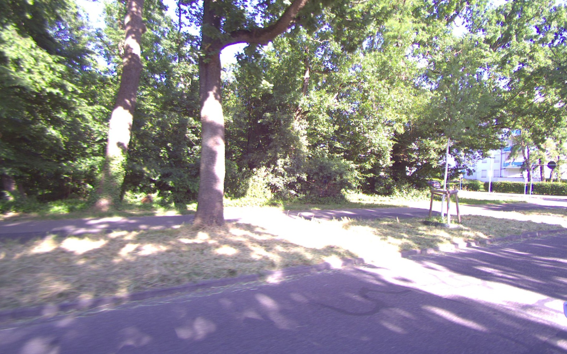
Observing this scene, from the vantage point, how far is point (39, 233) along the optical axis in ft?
19.8

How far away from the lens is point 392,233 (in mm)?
7412

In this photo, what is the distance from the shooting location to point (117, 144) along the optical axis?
1085 cm

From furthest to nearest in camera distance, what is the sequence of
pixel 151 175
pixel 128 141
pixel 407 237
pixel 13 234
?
pixel 151 175, pixel 128 141, pixel 407 237, pixel 13 234

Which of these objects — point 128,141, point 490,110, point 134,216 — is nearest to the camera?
point 134,216

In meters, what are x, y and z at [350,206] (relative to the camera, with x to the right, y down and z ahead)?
(2.91, 1.23, 13.24)

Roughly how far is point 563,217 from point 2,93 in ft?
63.2

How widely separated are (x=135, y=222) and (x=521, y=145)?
2262 inches

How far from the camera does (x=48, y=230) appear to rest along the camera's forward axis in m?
6.33

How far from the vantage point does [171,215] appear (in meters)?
8.86

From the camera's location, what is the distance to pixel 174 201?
12.7 m

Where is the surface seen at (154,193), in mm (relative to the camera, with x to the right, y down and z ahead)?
(-5434, 664, 12855)

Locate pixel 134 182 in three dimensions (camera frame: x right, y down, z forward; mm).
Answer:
(-6235, 213, 12768)

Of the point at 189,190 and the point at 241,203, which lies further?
the point at 189,190

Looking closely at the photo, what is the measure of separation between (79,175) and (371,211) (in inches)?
493

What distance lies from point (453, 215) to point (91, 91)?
14.1 m

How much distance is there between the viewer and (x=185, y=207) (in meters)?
10.6

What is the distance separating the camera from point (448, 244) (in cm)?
734

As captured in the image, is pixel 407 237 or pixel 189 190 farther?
pixel 189 190

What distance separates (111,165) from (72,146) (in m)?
3.93

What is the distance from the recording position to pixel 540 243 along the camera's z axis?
7695 mm

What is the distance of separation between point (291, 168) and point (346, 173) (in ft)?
11.0

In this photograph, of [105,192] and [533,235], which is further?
[105,192]
